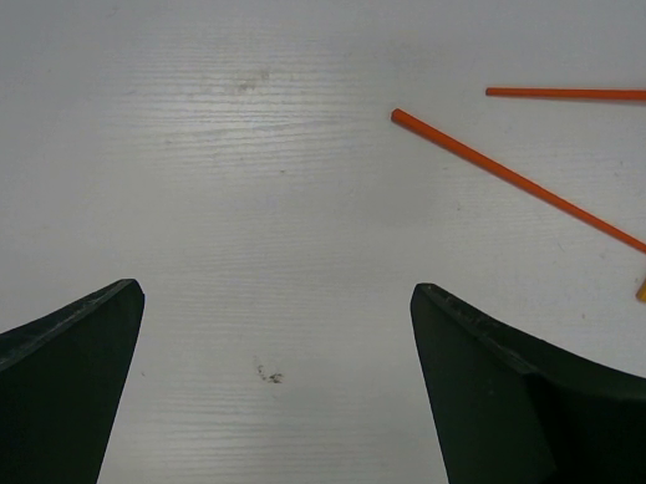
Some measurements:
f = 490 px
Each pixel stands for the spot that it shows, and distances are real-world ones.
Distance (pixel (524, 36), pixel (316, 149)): 14.9 cm
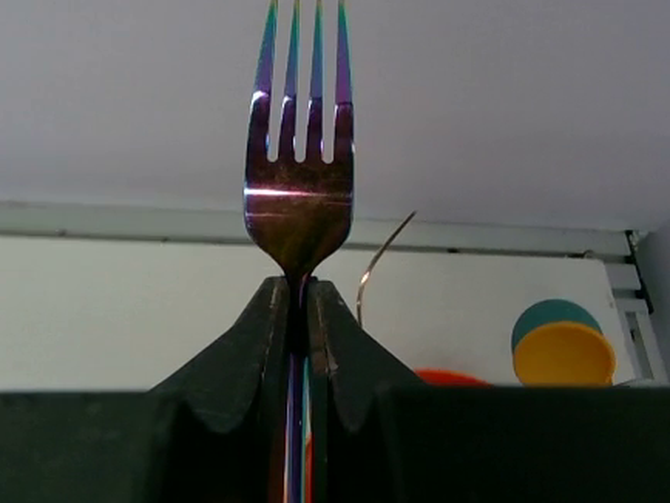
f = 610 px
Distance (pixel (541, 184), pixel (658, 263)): 13.1 cm
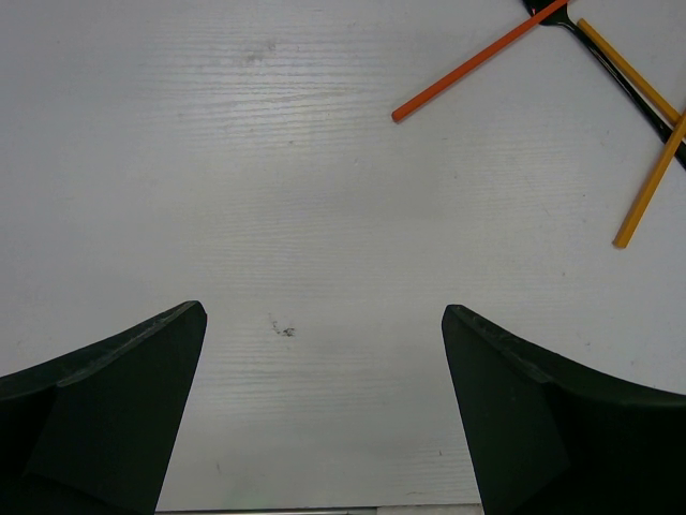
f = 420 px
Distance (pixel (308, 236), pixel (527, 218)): 15.0 cm
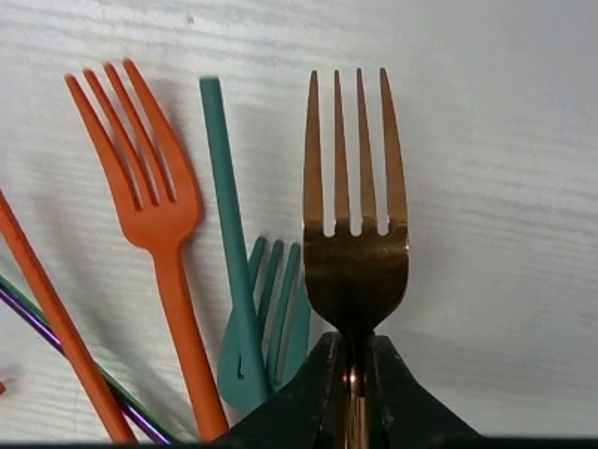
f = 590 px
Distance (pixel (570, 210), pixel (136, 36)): 12.3 cm
